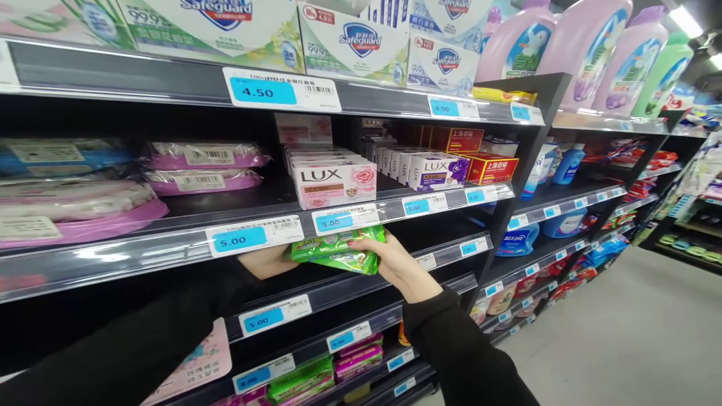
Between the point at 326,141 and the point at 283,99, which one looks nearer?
the point at 283,99

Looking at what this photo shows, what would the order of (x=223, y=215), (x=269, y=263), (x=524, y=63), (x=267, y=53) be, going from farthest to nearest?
1. (x=524, y=63)
2. (x=269, y=263)
3. (x=223, y=215)
4. (x=267, y=53)

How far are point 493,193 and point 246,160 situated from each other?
40.0 cm

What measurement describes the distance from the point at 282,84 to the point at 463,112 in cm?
20.1

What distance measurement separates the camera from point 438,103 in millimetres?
245

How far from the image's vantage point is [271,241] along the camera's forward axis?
27.0cm

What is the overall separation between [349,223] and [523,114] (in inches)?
13.29

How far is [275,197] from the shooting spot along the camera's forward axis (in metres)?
0.37

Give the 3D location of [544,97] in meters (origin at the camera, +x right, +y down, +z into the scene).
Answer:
(0.299, -0.231, 0.307)

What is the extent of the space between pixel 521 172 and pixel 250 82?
43.0 cm

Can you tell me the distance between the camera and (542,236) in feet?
2.98

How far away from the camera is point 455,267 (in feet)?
2.15

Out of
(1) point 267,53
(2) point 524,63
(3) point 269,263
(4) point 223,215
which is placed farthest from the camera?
(2) point 524,63

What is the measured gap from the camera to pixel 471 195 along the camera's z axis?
1.180 ft

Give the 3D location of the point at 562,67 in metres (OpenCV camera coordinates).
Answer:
(0.361, -0.327, 0.326)

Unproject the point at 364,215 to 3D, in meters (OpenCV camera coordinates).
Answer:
(0.007, 0.021, 0.299)

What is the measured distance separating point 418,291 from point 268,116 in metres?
0.42

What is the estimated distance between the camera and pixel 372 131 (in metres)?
0.50

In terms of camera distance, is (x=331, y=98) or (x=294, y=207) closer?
(x=331, y=98)

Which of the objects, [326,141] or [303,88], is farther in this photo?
[326,141]

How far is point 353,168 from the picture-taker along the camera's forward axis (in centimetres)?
27.0

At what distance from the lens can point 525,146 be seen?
350 millimetres

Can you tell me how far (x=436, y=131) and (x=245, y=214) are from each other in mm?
384
